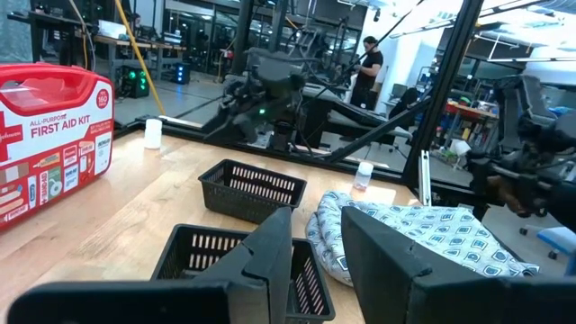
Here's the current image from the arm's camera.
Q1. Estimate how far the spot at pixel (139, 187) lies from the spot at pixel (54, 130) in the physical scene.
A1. Approx. 16.0 cm

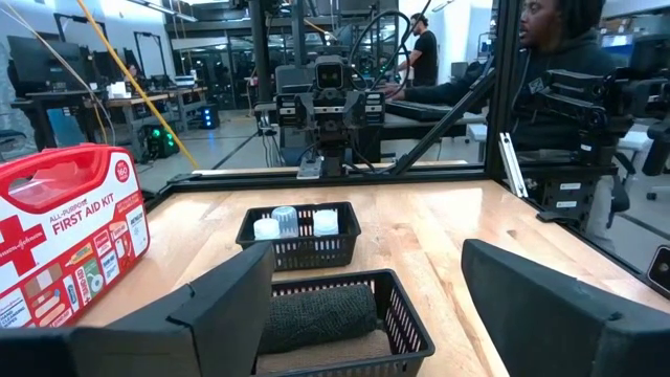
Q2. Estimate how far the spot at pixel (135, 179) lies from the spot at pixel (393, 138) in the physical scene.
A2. Approx. 92.8 cm

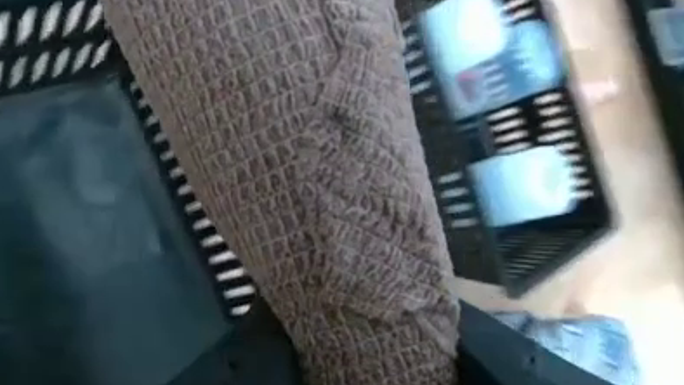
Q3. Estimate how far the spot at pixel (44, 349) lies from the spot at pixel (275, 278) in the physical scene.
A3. Approx. 13.2 cm

